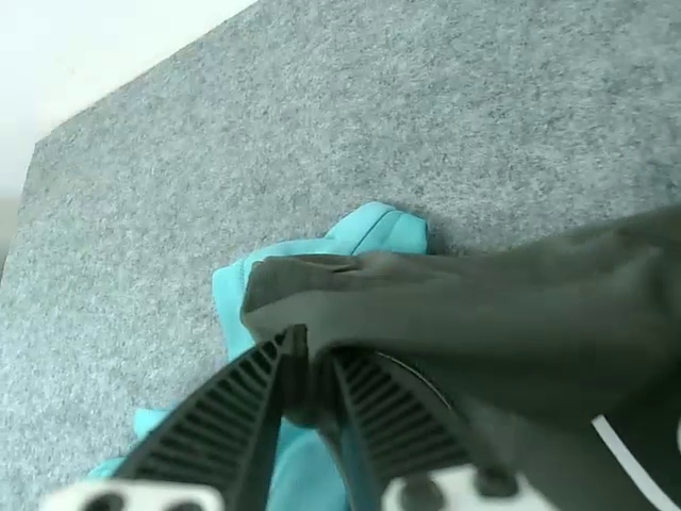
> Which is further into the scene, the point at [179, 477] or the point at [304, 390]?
the point at [304, 390]
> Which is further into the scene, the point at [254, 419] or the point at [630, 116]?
the point at [630, 116]
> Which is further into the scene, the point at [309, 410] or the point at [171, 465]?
the point at [309, 410]
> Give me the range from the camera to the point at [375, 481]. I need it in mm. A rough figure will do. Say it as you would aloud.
seventy-eight millimetres
